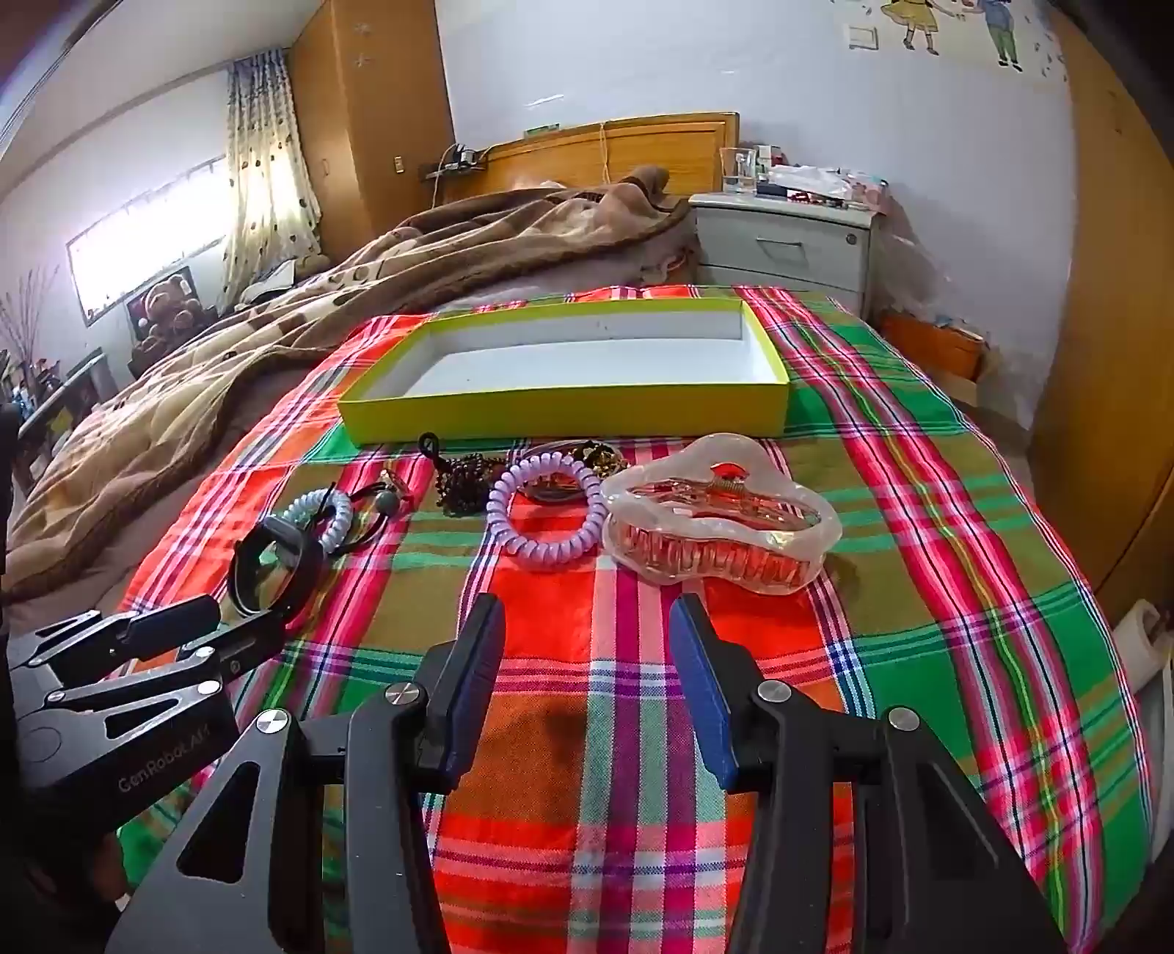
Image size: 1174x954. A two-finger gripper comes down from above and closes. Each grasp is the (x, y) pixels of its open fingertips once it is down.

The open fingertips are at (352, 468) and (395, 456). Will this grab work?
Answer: No

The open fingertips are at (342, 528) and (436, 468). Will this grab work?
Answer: No

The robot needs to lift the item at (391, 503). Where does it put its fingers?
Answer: [[367, 500], [424, 493]]

